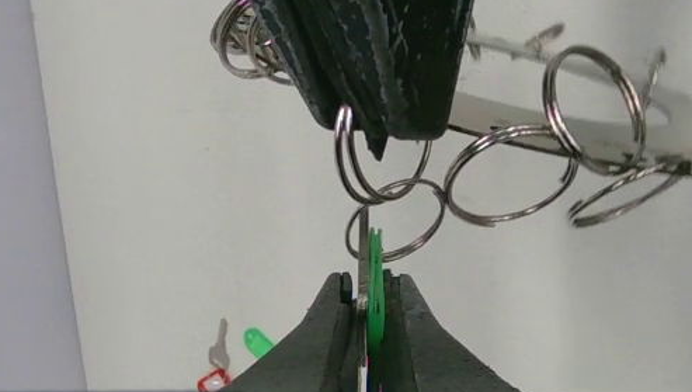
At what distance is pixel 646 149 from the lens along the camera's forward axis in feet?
1.11

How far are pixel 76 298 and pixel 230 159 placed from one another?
298 mm

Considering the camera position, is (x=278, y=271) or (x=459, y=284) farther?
(x=278, y=271)

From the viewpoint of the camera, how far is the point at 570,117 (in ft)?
1.18

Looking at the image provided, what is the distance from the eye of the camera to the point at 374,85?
8.0 cm

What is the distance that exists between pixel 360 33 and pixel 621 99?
31.2cm

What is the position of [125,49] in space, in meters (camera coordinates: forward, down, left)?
(0.579, -0.134, 0.202)

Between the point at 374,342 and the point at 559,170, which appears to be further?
the point at 559,170

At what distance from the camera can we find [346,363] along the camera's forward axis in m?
0.09

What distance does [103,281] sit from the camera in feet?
2.15

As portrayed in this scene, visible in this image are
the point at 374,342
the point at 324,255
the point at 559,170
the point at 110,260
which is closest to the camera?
the point at 374,342

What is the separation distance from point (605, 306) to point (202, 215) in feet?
1.14

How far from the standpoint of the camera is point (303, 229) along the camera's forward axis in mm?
490

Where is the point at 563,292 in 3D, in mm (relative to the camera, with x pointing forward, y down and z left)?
(377, 62, -138)

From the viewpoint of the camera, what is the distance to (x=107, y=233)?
2.094 ft

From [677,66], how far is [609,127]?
0.05m

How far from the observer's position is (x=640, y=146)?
0.34 metres

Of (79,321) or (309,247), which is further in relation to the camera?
(79,321)

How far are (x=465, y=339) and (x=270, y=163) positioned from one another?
207 mm

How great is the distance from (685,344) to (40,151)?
0.62 meters

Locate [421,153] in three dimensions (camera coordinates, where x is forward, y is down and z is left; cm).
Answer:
(41.9, -2.9, -5.3)

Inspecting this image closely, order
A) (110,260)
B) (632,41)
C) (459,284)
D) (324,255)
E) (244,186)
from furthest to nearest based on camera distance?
(110,260) > (244,186) > (324,255) > (459,284) > (632,41)

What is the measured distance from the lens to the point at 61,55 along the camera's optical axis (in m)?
0.64
